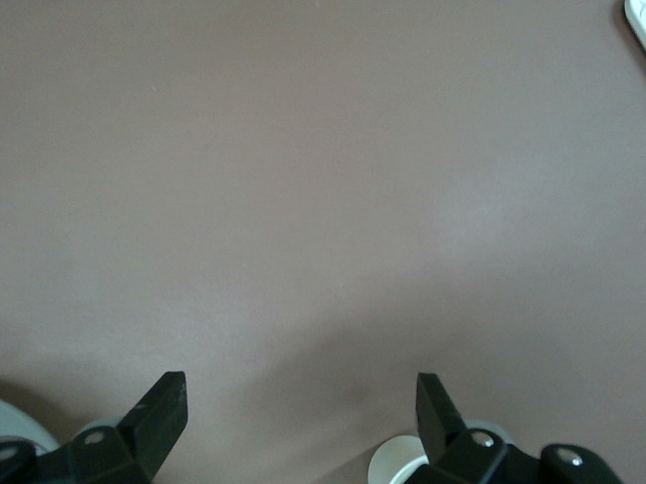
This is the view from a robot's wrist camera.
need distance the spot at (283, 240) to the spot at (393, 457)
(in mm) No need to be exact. 185
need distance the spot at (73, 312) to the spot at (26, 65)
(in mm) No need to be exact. 226
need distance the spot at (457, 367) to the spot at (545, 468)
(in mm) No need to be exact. 233
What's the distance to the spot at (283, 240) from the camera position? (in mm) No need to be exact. 327
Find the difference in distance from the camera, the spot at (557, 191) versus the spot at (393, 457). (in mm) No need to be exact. 75
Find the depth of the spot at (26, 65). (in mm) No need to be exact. 344
